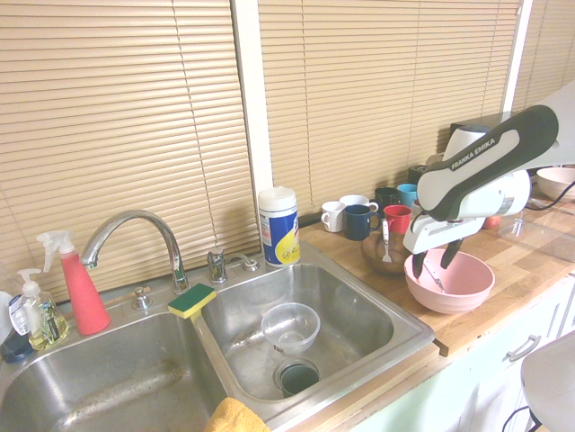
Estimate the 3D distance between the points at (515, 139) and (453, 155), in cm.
20.7
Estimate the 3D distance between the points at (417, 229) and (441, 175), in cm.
17.1
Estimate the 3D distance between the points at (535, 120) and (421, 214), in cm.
29.8
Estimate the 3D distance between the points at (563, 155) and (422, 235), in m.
0.319
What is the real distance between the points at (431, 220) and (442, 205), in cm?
14.9
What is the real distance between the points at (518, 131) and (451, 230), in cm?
34.0
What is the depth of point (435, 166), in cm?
58.4
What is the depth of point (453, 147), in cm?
64.8
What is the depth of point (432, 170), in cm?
58.3
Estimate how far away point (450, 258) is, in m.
0.819
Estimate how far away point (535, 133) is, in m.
0.419
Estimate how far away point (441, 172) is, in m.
0.561
